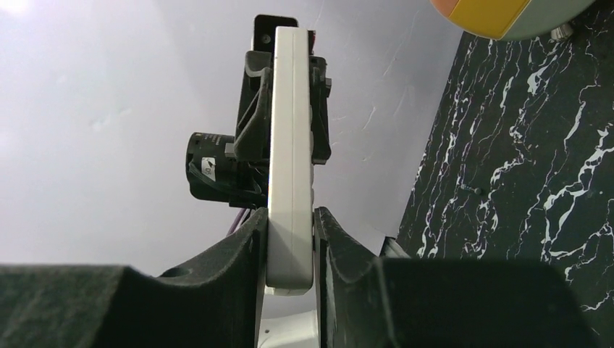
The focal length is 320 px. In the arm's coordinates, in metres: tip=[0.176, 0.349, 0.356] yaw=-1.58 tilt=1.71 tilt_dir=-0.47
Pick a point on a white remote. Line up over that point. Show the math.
White remote: at (291, 130)
Where the gripper would land: right of the image
Error right in the image ≈ 0.034 m, ignoring height (the point only appears left of the landing spot because of the viewpoint)
Error up in the image ≈ 0.019 m
Image right, in the arm's axes = (cos(yaw), sin(yaw)) = (cos(-1.58), sin(-1.58)) = (-0.009, -1.000)
Image up, in the arm's axes = (-sin(yaw), cos(yaw)) = (1.000, -0.009)
Move = error right × image right + error up × image up = 0.034 × (-0.009, -1.000) + 0.019 × (1.000, -0.009) = (0.019, -0.034) m
Target = tip + move = (0.176, 0.349) + (0.019, -0.034) = (0.195, 0.315) m
Length of the move = √(0.019² + (-0.034)²) = 0.039 m
Lined up already (within 0.02 m)? 0.039 ≥ 0.02, so no
